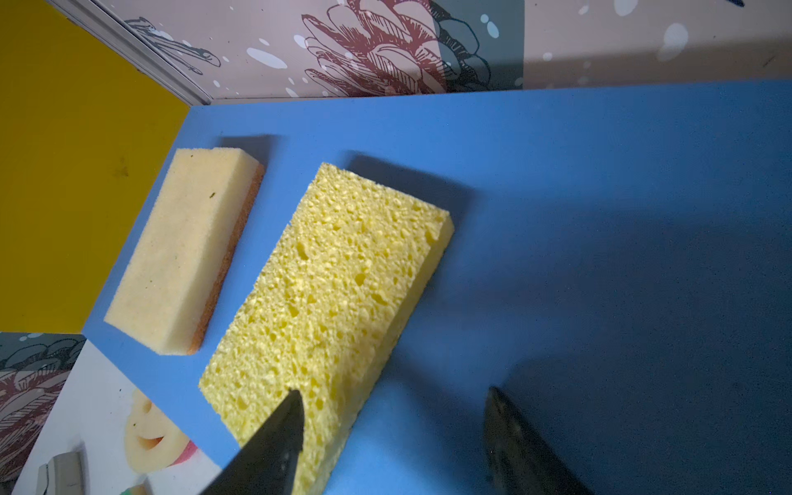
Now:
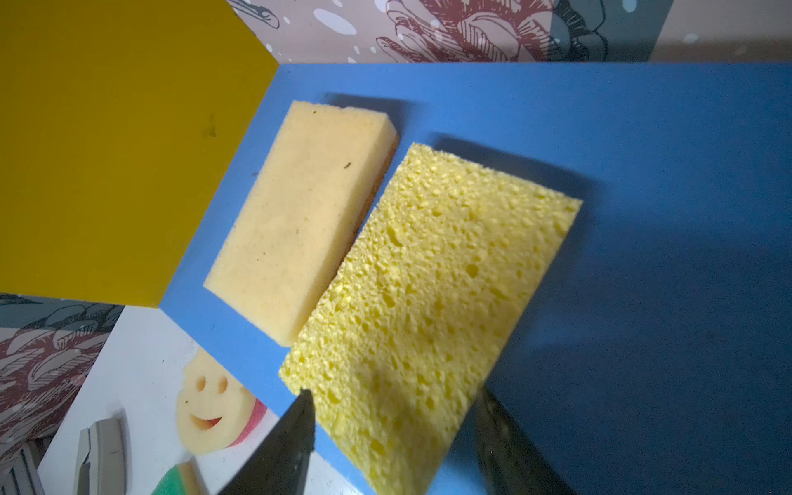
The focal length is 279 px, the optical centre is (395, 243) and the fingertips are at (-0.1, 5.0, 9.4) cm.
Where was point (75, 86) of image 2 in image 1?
out of view
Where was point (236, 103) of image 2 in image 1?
[146, 146]
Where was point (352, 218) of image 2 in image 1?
[223, 237]
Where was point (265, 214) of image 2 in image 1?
[153, 248]
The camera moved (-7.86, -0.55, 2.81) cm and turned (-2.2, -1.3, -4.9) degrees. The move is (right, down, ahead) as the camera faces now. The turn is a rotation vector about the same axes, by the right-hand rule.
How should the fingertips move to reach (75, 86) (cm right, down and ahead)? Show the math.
Same point in image 1: out of view, so can't triangulate
Depth ≈ 14.3 cm
Right of the camera ≈ -16.5 cm
Down from the camera ≈ -7.6 cm
Offset = (right, down, depth) - fingertips = (-16.5, -7.6, 14.3) - (-0.1, 5.0, 9.4) = (-16.4, -12.6, 4.9) cm
Would closing now pinch that exact spot? no
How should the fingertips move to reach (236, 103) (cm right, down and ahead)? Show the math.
Same point in image 1: (146, 146)
Lens distortion: small
Corrected for the turn = (146, 146) rotated by (2.2, 1.3, 4.9) degrees = (163, 115)
Shift in x = 163 - 236 = -73 px
Pixels from centre = 163 - 395 = -232 px
Depth = (focal length · move right - pixels from centre · move ahead) / shift = (279 · (-7.86) - (-232) · 2.81) / (-73) = (-2192.94 - (-651.92)) / (-73) = -1541.02 / (-73) = 21.1 cm
Right of the camera ≈ -12.1 cm
Down from the camera ≈ -10.0 cm
Offset = (right, down, depth) - fingertips = (-12.1, -10.0, 21.1) - (-0.1, 5.0, 9.4) = (-12.0, -15.0, 11.7) cm
Would closing now pinch that exact spot? no
